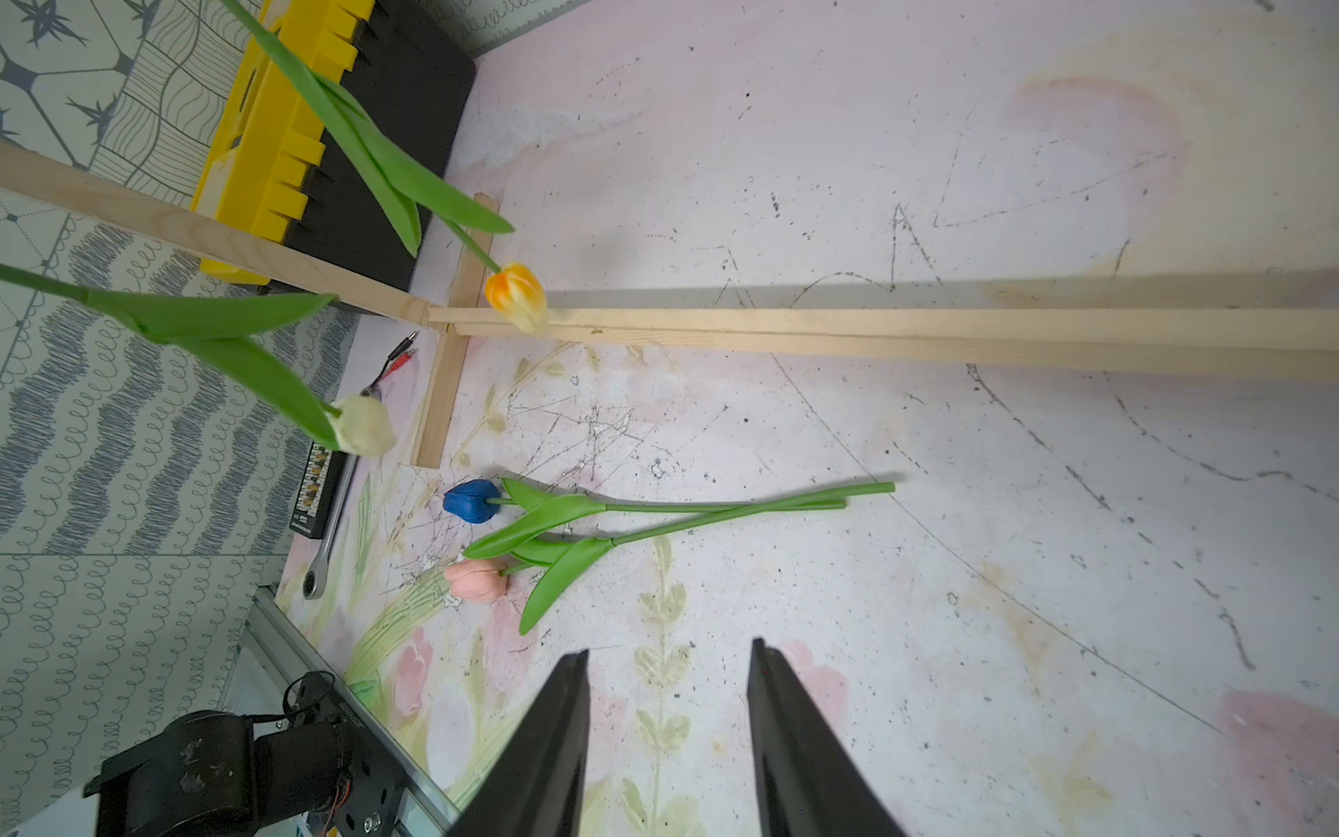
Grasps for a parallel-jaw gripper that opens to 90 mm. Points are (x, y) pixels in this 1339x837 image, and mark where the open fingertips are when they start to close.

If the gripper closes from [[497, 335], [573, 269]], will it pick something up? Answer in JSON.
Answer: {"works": true}

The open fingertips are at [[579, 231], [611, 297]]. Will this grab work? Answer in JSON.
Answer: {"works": false, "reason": "misses"}

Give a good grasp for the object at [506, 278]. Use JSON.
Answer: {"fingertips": [[499, 336], [570, 269]]}

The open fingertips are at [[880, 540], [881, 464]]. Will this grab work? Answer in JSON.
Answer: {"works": false, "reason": "off_balance"}

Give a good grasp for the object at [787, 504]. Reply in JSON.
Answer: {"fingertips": [[812, 477], [819, 528]]}

